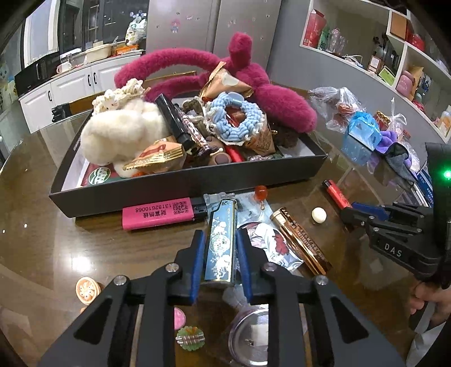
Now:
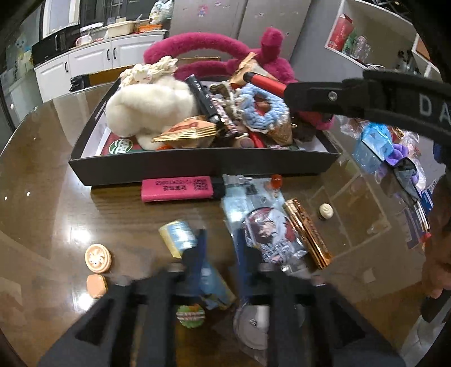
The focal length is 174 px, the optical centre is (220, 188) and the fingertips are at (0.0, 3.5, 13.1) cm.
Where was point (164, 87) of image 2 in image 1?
[131, 111]
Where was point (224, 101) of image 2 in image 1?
[195, 117]
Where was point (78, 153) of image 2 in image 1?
[58, 186]
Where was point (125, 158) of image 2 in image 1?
[100, 189]
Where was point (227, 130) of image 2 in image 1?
[199, 148]
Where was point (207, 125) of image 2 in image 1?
[173, 146]
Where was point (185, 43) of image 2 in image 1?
[153, 62]
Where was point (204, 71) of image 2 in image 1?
[177, 88]
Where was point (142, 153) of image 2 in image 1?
[117, 182]
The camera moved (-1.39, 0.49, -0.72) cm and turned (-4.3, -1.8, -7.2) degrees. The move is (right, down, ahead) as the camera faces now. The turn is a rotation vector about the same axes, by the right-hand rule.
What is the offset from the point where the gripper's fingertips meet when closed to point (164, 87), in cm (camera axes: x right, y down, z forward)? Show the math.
In image 1: (131, 111)
Lens distortion: too large to triangulate
Estimated depth ≈ 13.3 cm
Right of the camera ≈ -5.1 cm
Down from the camera ≈ -9.3 cm
From the fingertips = (right, down, depth) - fingertips = (-5.1, -9.3, 13.3) - (0.0, 3.5, 13.1) = (-5.1, -12.8, 0.2) cm
If I closed now, would that point be between the fingertips? no
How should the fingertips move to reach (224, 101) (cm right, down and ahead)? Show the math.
In image 1: (195, 117)
Lens distortion: too large to triangulate
Estimated depth ≈ 16.8 cm
Right of the camera ≈ 0.3 cm
Down from the camera ≈ -9.3 cm
From the fingertips = (right, down, depth) - fingertips = (0.3, -9.3, 16.8) - (0.0, 3.5, 13.1) = (0.3, -12.8, 3.7) cm
If I closed now, would that point be between the fingertips? no
